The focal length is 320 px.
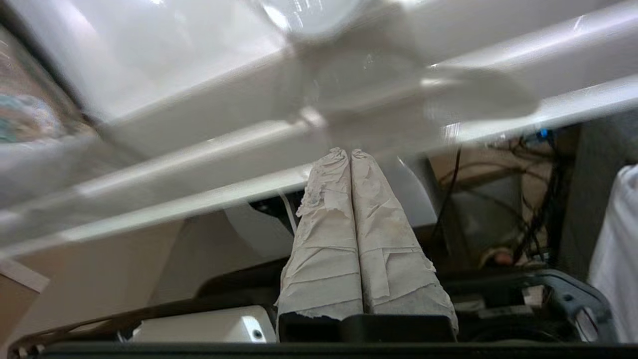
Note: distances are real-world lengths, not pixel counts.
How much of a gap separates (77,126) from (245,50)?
29.9 centimetres

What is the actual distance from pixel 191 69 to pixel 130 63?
0.269 feet

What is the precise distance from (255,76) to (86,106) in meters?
0.277

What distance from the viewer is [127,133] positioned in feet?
1.647

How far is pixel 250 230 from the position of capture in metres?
0.927

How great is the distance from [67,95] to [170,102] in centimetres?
15.5

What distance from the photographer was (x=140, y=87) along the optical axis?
448mm

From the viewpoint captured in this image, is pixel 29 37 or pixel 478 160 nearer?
pixel 29 37

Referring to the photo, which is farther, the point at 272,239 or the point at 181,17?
the point at 272,239

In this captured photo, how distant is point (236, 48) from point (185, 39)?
6.3 cm

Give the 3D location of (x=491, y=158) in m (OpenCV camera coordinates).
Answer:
(0.524, -0.064, 0.964)

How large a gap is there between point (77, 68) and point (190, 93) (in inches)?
6.11

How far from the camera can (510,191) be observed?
103.6 cm

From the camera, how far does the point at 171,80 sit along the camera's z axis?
0.433 m

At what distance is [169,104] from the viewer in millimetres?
462

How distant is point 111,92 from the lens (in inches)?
18.03

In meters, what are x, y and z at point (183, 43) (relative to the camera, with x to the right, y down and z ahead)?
(-0.167, -0.168, 0.394)

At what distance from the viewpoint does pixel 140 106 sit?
47.2cm

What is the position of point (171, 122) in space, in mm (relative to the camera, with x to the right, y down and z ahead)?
(-220, -85, 479)

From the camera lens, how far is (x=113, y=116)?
1.606ft
